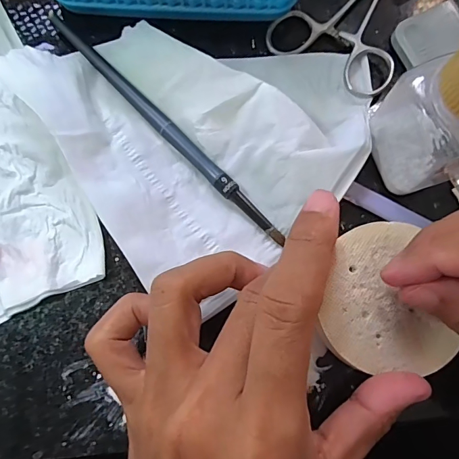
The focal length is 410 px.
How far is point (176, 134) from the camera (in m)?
0.195
